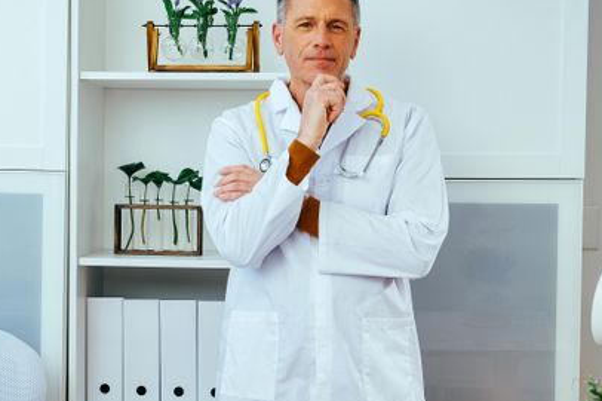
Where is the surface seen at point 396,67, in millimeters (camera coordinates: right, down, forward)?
(244, -339, 3024)

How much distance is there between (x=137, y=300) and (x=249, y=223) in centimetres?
84

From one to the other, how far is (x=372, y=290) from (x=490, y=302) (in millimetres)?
598

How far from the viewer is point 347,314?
8.33 ft

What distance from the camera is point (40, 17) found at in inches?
120

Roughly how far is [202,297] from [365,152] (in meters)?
1.02

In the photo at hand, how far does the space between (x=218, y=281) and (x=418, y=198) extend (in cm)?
105

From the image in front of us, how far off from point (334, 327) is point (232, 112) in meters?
0.57

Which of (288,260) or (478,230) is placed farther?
(478,230)

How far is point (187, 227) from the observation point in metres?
3.29

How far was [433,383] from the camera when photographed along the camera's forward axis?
3.07 m

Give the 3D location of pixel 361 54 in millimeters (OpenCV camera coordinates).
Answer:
(154, -375, 3031)

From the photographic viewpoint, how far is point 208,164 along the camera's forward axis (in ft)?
8.72

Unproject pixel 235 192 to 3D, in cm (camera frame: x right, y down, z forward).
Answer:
(-14, -2, 253)

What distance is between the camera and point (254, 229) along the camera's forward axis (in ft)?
8.02

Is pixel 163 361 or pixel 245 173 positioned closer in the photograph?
pixel 245 173

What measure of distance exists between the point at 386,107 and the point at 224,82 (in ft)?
2.16

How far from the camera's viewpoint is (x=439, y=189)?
263 centimetres

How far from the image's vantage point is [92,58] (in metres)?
3.28

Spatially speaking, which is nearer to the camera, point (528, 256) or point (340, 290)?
point (340, 290)

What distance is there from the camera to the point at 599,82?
3466mm
